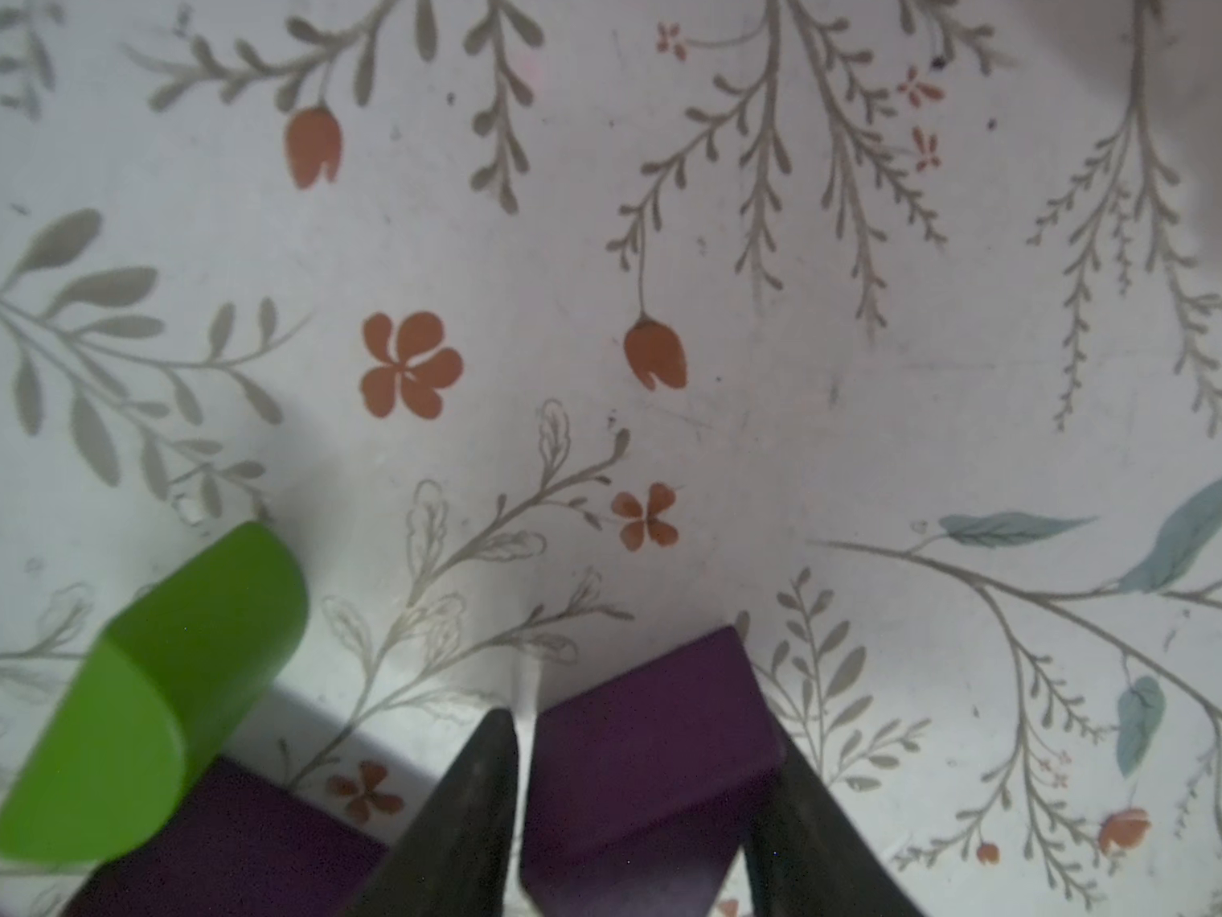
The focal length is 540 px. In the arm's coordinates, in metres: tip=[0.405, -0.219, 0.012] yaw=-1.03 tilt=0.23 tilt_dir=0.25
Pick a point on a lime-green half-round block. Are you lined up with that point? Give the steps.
Lime-green half-round block: at (161, 702)
Where the gripper would land: (635, 723)
Error right in the image ≈ -0.061 m
Error up in the image ≈ 0.024 m
Image right, in the arm's axes = (cos(yaw), sin(yaw)) = (cos(-1.03), sin(-1.03)) = (0.515, -0.857)
Image up, in the arm's axes = (-sin(yaw), cos(yaw)) = (0.857, 0.515)
Move = error right × image right + error up × image up = -0.061 × (0.515, -0.857) + 0.024 × (0.857, 0.515) = (-0.011, 0.065) m
New position = tip + move = (0.405, -0.219) + (-0.011, 0.065) = (0.394, -0.154) m
Distance to move = √((-0.011)² + 0.065²) = 0.066 m
Lined up (within 0.02 m)? 0.066 ≥ 0.02, so no
